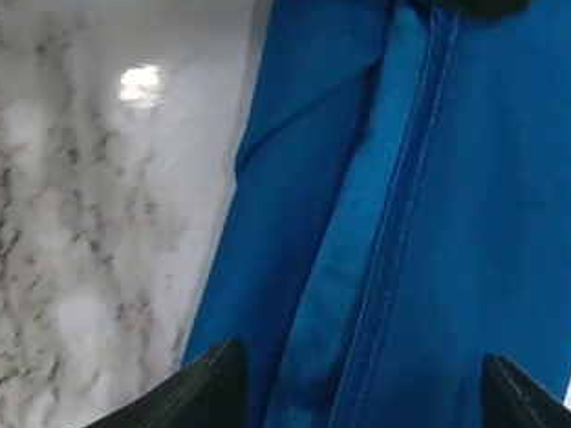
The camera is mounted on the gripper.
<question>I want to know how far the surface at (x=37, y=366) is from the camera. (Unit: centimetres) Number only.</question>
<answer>16.1</answer>
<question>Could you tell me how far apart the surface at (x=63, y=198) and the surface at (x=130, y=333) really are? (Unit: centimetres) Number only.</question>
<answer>3.2</answer>
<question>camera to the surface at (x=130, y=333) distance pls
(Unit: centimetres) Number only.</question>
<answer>16.2</answer>
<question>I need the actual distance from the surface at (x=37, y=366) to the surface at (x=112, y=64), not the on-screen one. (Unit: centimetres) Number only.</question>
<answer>6.6</answer>
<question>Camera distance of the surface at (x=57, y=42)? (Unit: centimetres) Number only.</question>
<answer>15.9</answer>
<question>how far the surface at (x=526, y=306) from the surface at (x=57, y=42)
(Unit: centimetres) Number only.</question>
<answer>11.8</answer>
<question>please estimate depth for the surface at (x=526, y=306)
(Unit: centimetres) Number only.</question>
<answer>16.4</answer>
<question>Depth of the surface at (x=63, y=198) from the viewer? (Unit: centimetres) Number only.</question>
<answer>16.0</answer>
